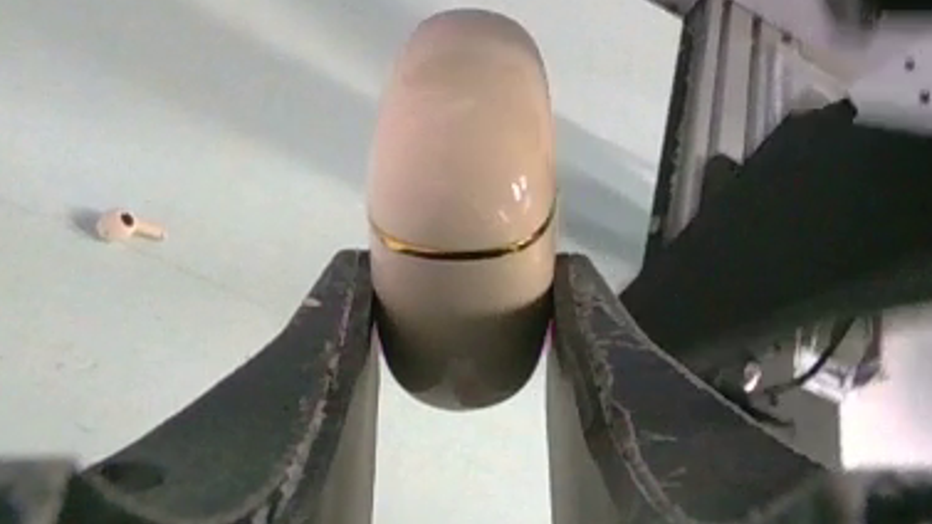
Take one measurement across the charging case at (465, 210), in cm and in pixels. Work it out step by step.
Actual span ≈ 2.3 cm
Opposite edges: (367, 210), (559, 210)
Apparent span = 559 − 367 = 192 px
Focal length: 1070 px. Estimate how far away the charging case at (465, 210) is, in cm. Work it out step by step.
Distance = focal length × actual span / apparent span = 1070 × 2.3 / 192 = 12.8 cm
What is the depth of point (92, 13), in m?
0.579
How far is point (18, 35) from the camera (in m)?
0.545
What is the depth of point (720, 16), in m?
0.883
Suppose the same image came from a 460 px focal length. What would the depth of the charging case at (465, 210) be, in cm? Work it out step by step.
Distance = focal length × actual span / apparent span = 460 × 2.3 / 192 = 5.5 cm
